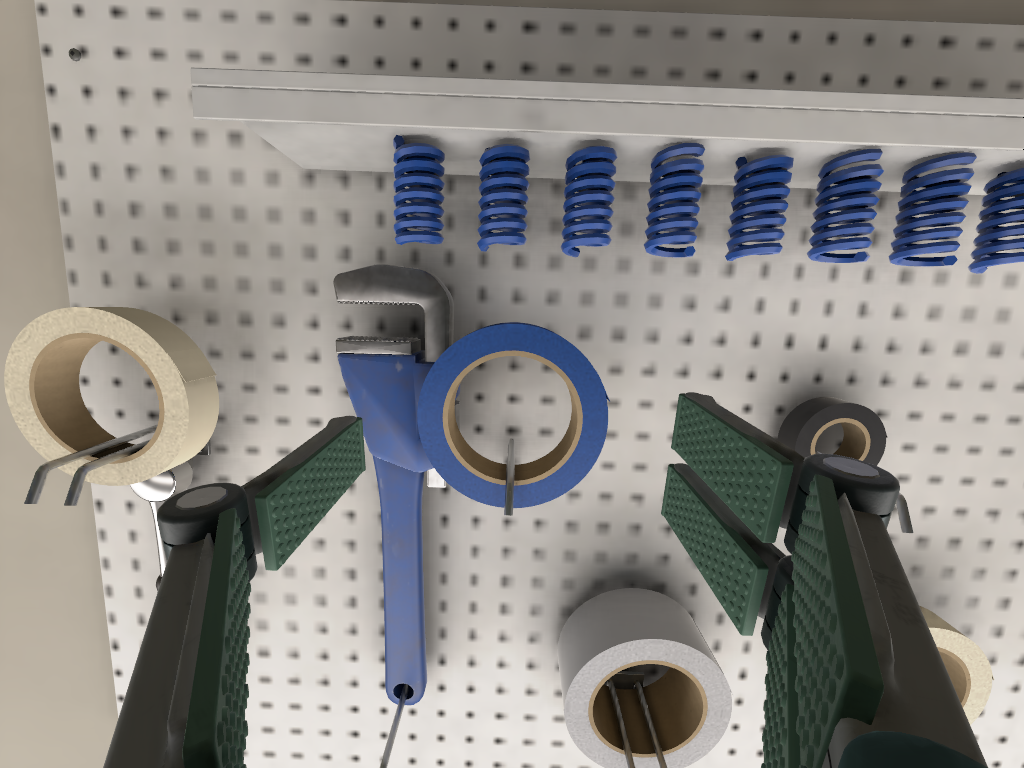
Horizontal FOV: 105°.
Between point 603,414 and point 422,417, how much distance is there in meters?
0.106

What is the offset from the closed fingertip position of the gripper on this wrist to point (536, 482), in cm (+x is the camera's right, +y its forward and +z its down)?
(1.3, 6.6, 2.7)

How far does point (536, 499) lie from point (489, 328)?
0.352ft

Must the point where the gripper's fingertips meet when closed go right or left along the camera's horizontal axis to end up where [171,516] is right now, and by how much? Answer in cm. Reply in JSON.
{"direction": "left", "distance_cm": 9.0}

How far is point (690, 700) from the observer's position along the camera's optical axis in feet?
0.946

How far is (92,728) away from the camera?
0.376 metres

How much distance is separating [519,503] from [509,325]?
0.355 ft

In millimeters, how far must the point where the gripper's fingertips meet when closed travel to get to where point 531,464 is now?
88

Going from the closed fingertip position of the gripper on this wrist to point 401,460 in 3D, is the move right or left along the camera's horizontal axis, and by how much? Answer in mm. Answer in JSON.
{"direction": "left", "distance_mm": 76}

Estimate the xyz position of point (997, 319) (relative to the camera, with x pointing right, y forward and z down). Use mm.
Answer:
(356, 289, -47)

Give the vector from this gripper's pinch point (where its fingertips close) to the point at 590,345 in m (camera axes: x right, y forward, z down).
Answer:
(0.057, 0.122, -0.061)

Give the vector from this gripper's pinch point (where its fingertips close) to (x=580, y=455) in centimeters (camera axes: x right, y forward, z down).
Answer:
(3.9, 6.2, 1.0)

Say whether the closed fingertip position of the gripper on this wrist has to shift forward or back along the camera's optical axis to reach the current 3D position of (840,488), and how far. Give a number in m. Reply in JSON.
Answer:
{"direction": "back", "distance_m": 0.074}

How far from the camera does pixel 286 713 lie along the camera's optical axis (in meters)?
0.343

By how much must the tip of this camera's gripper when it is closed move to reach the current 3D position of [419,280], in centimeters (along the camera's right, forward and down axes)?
(-6.1, 7.7, -9.8)

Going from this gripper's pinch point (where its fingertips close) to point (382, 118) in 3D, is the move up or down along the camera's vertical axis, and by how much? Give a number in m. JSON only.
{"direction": "up", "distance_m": 0.156}

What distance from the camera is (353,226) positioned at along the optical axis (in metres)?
0.285

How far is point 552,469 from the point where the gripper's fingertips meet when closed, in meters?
0.070

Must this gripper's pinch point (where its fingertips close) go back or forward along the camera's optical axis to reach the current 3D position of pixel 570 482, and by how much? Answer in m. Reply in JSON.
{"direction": "forward", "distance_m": 0.065}

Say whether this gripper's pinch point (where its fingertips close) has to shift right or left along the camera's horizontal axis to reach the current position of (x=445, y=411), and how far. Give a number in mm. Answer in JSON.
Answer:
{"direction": "left", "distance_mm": 41}
